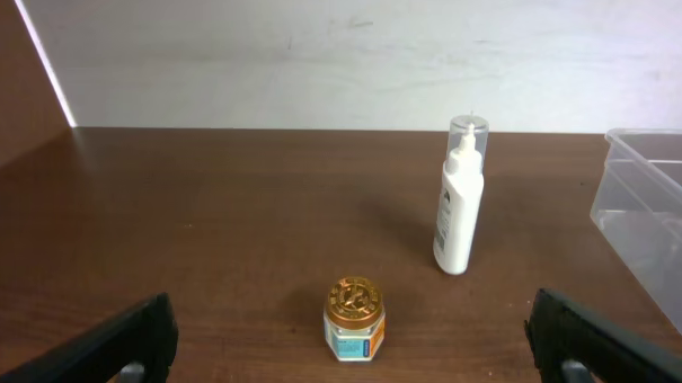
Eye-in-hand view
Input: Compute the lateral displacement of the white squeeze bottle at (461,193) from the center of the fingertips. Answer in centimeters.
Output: right 8.4 cm
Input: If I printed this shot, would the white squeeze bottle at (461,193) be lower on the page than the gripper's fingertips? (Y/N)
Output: N
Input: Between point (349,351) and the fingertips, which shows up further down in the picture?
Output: point (349,351)
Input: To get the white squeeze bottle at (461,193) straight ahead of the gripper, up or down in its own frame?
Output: down
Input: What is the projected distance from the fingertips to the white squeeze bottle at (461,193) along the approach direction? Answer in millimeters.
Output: approximately 191 mm
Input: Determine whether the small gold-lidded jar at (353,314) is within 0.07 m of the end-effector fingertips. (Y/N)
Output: N
